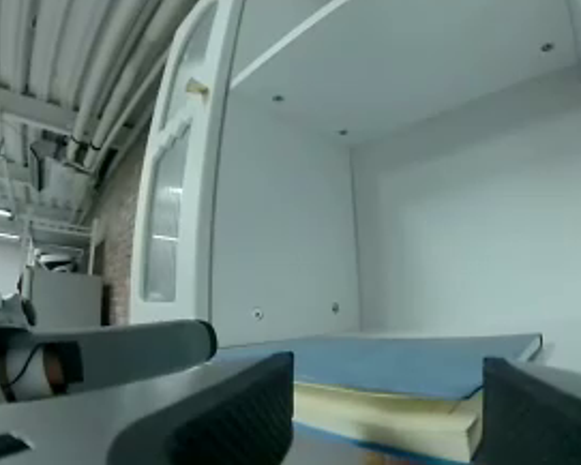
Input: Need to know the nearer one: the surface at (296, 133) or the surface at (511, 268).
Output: The surface at (511, 268).
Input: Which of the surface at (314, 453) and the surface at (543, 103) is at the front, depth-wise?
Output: The surface at (543, 103).
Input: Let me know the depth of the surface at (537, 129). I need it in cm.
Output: 30.4 cm.
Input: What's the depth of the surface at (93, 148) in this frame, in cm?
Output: 266.9 cm.
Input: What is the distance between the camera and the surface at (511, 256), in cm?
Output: 32.3 cm.
